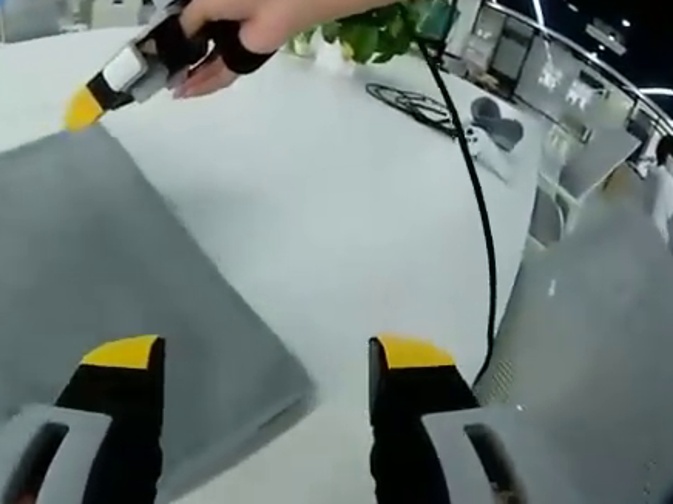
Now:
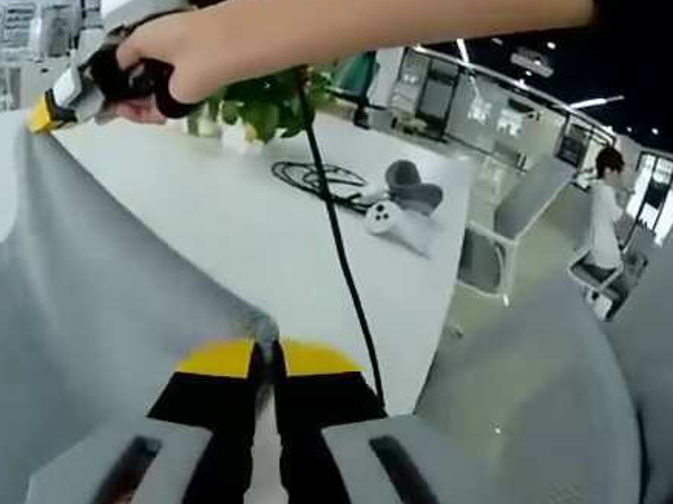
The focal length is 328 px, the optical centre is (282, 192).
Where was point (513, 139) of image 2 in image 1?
[580, 112]
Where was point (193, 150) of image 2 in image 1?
[285, 69]
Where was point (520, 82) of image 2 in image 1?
[593, 55]
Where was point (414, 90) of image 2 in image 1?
[487, 45]
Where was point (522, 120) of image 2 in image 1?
[591, 96]
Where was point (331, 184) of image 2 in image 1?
[420, 108]
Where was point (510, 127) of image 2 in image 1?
[578, 100]
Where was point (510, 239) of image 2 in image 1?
[574, 198]
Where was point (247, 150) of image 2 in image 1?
[340, 70]
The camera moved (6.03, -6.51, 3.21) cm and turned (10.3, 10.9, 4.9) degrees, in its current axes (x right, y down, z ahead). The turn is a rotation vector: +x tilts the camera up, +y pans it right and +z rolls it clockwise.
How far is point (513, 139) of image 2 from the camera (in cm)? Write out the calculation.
Same point in image 1: (580, 112)
Lens distortion: too large to triangulate
Estimated depth ≈ 514.9 cm
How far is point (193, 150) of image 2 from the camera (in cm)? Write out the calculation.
Same point in image 1: (285, 69)
Lens distortion: too large to triangulate
Estimated depth ≈ 75.6 cm
